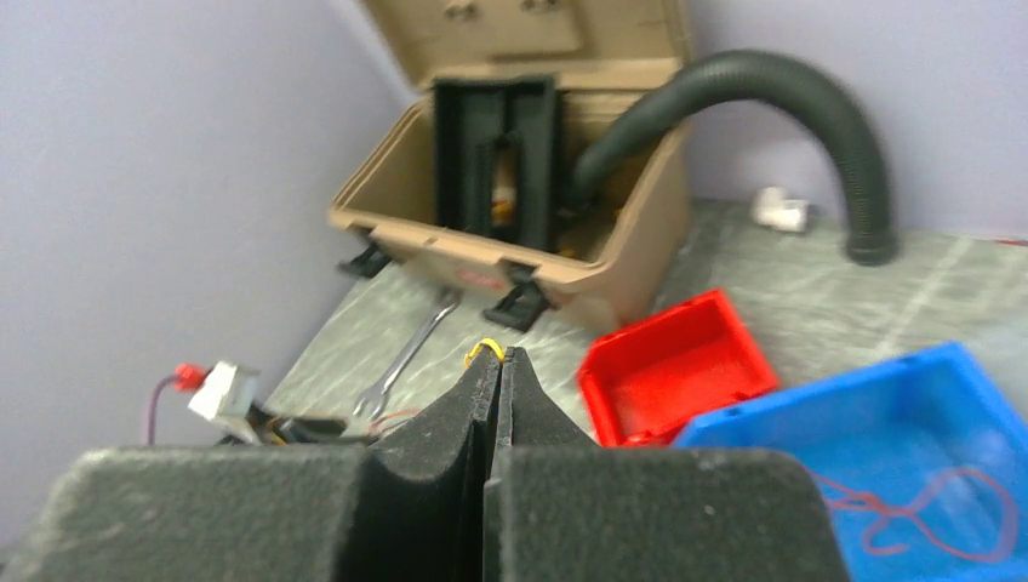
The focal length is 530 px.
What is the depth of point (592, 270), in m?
0.489
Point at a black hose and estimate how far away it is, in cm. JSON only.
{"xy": [737, 75], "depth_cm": 47.1}
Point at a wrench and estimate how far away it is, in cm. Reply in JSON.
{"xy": [372, 399], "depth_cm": 73.3}
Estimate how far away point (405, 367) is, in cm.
74.8
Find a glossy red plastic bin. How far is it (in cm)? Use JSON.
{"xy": [675, 366], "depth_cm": 58.8}
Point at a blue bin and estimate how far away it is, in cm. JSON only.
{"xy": [912, 417], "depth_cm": 46.5}
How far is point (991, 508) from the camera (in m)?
0.405
